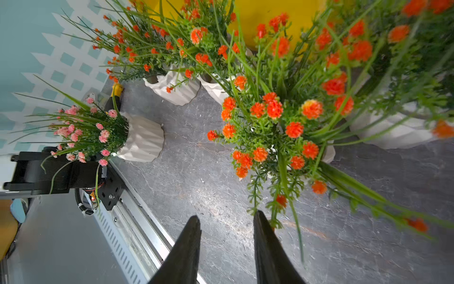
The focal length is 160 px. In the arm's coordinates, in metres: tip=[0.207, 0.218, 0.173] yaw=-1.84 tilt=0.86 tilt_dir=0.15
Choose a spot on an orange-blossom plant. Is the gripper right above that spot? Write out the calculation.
Orange-blossom plant: pixel (275, 122)
Going straight down, the gripper lands at: (270, 206)
Gap right in the image ≈ 0.034 m
Gap up in the image ≈ 0.059 m
Image right, in the arm's axes = (cos(yaw), sin(yaw)) = (cos(-1.84), sin(-1.84)) = (-0.266, -0.964)
Image up, in the arm's axes = (-sin(yaw), cos(yaw)) = (0.964, -0.266)
Move = gap right × image right + gap up × image up = 0.034 × (-0.266, -0.964) + 0.059 × (0.964, -0.266) = (0.048, -0.048) m
Target = tip + move = (0.207, 0.218) + (0.048, -0.048) = (0.255, 0.170) m
Length of the move = √(0.048² + (-0.048)²) = 0.068 m
Lined up (within 0.02 m)? 0.068 ≥ 0.02, so no
